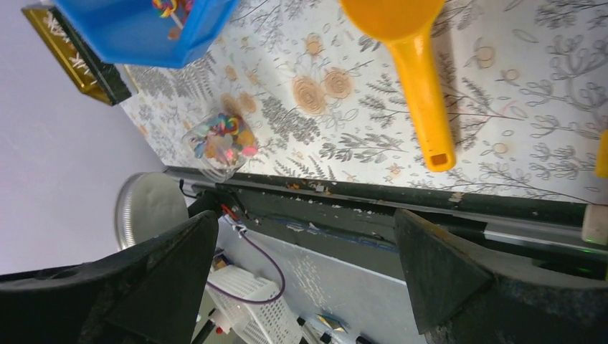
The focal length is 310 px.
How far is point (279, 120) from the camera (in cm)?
36.5
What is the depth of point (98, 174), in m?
0.789
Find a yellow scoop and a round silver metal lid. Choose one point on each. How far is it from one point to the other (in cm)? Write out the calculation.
Yellow scoop: at (396, 21), depth ≈ 16.7 cm
Round silver metal lid: at (150, 203), depth ≈ 24.1 cm
Gap in the image plane ≈ 20.0 cm
Depth gap = 24.1 - 16.7 = 7.4 cm
Distance = √(gap in the image plane² + depth gap²) = √(20.0² + 7.4²) = 21.3 cm
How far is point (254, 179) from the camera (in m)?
0.549
